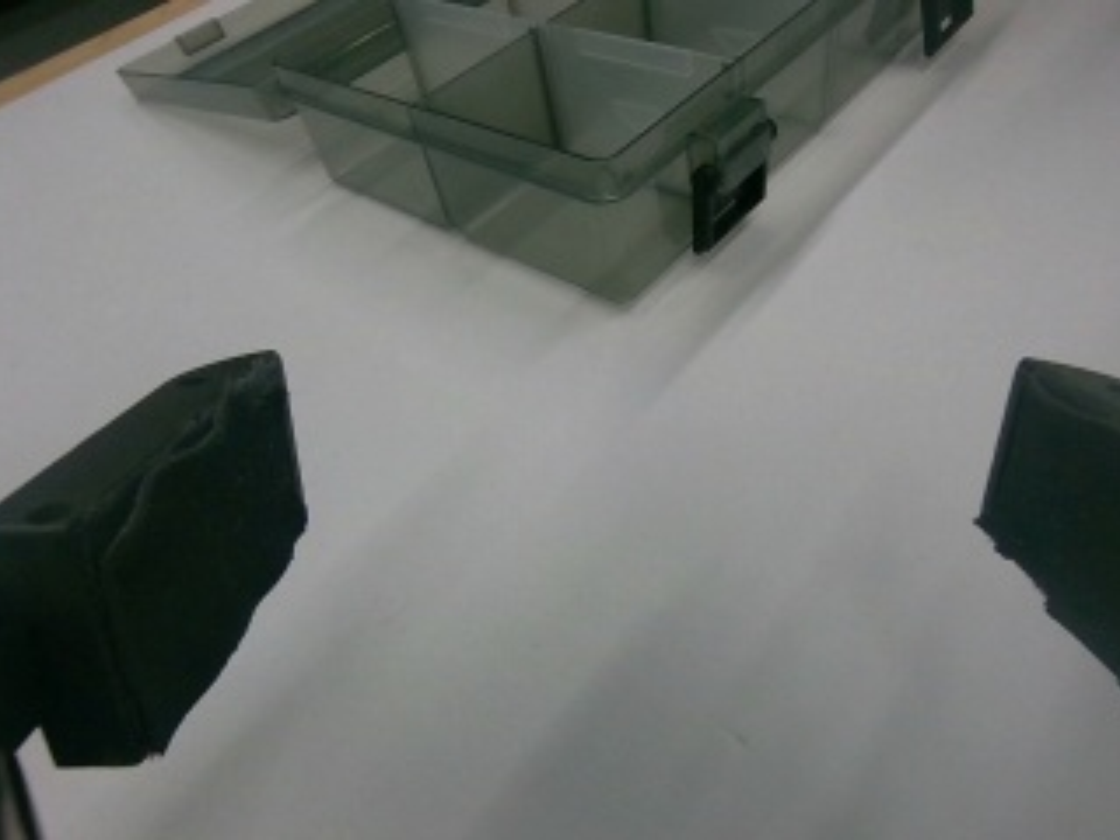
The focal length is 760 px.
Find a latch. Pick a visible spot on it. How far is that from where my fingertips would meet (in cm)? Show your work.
Where the fingertips would meet: at (655, 433), depth ≈ 11.2 cm
Latch: at (733, 138), depth ≈ 17.3 cm
Forward = object depth - fingertip depth = 17.3 - 11.2 = 6.1 cm
Right of the fingertips ≈ 2.3 cm
Down from the fingertips ≈ -6.6 cm
Total distance = √(forward² + right² + down²) = √(6.1² + 2.3² + (-6.6)²) = 9.3 cm
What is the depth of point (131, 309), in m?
0.222
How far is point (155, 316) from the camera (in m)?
0.218
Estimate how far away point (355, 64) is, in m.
0.239
